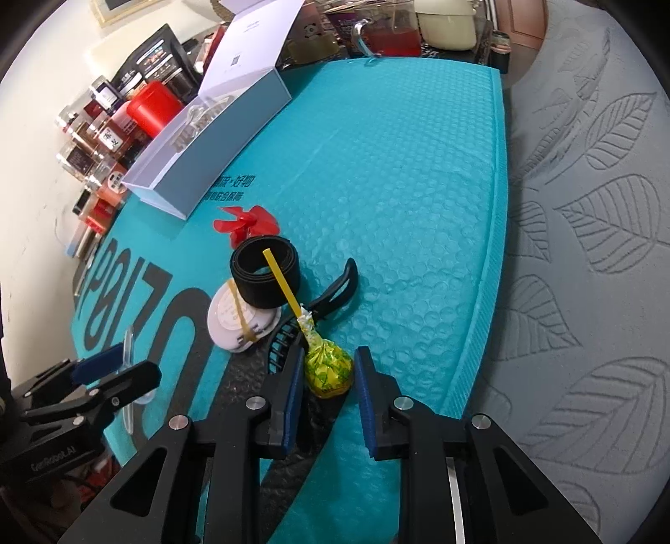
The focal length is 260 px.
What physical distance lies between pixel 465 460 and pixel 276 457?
2.22 inches

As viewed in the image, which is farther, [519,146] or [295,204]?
[519,146]

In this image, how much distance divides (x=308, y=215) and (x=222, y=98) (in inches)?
14.20

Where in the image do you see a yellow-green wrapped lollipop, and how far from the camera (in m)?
(329,370), 0.110 m

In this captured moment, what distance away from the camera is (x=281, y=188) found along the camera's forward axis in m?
0.211

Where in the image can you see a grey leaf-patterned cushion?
(586, 251)

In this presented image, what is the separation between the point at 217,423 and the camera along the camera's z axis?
67 millimetres

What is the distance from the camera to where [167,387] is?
175 mm

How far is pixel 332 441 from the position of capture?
0.121 metres

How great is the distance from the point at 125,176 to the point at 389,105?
0.422m

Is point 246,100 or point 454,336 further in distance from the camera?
point 246,100

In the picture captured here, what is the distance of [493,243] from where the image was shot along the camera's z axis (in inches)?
4.99

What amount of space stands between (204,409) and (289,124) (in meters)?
0.299

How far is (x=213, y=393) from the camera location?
15.9 cm

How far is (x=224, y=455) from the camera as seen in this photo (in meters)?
0.051

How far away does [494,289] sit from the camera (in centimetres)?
11.7

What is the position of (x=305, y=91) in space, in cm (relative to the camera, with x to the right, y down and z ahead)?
(-3.3, -26.8, 28.2)

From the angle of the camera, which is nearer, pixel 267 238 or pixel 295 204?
pixel 267 238

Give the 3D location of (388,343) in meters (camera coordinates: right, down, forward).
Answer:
(0.032, 0.031, 0.132)
